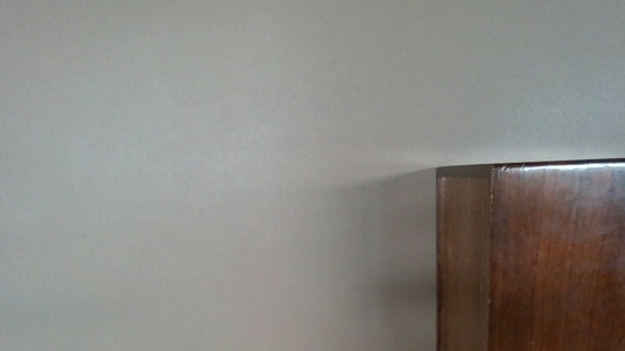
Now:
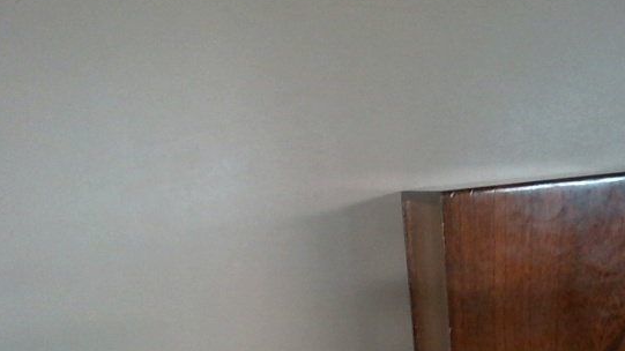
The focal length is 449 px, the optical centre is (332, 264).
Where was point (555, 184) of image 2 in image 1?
[605, 164]
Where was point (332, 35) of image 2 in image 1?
[379, 4]
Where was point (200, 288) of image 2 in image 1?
[230, 251]
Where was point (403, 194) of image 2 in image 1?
[439, 170]
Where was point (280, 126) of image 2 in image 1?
[320, 94]
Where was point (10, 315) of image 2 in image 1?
[40, 267]
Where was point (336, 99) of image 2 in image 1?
[379, 71]
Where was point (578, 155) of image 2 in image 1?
[615, 142]
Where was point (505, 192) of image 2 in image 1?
[556, 168]
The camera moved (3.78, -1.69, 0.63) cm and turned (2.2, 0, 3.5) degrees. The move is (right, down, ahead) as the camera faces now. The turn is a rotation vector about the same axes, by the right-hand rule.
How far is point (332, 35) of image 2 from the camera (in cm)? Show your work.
In image 1: (379, 4)
Lens distortion: small
With the camera's turn undone = (379, 4) rotated by (-2.2, 0, -3.5) degrees = (363, 24)
Parallax in x = 363 - 332 = 31 px
Pixels from centre = 363 - 332 = 31 px
Depth = (focal length × move right - pixels from centre × move ahead) / parallax = (449 × 3.78 - 31 × 0.63) / 31 = (1697.22 - 19.53) / 31 = 1677.69 / 31 = 54.1 cm
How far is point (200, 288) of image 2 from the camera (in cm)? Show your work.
In image 1: (230, 251)
Lens distortion: small
With the camera's turn undone = (230, 251) rotated by (-2.2, 0, -3.5) degrees = (230, 274)
Parallax in x = 230 - 200 = 30 px
Pixels from centre = 230 - 332 = -102 px
Depth = (focal length × move right - pixels from centre × move ahead) / parallax = (449 × 3.78 - (-102) × 0.63) / 30 = (1697.22 - (-64.26)) / 30 = 1761.48 / 30 = 58.7 cm
